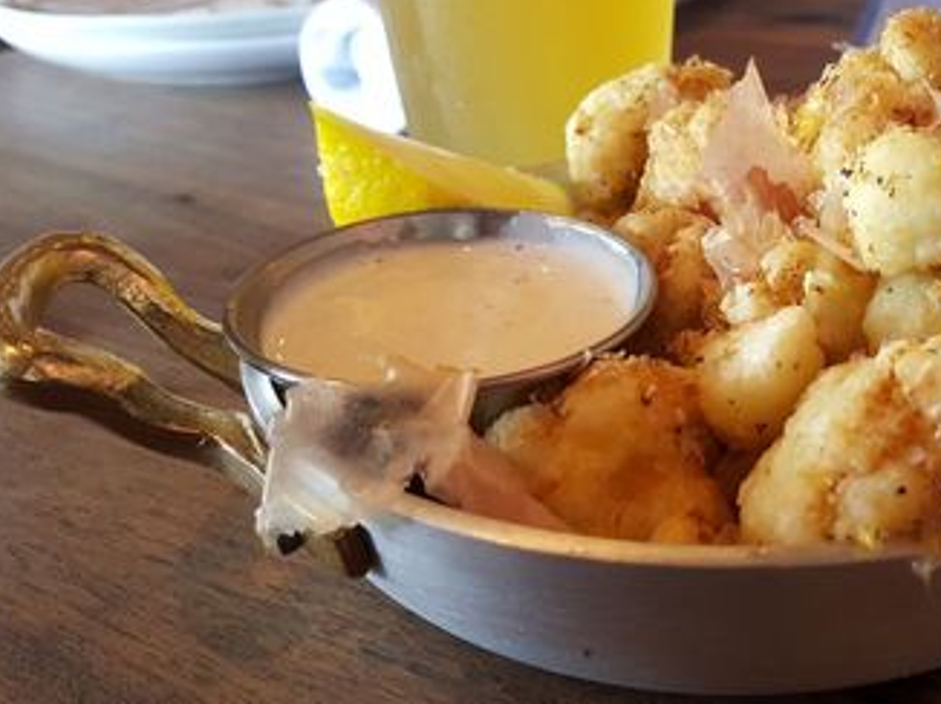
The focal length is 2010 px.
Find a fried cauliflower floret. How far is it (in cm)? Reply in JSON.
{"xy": [622, 454], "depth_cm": 27.8}
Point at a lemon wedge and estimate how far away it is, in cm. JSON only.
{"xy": [414, 177], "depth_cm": 35.2}
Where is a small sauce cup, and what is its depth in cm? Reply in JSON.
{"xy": [431, 232], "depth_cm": 34.8}
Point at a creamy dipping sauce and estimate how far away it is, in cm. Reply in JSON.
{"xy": [445, 307], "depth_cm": 33.0}
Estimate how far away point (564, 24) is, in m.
0.436
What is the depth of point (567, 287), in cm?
33.1
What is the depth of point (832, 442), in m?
0.262
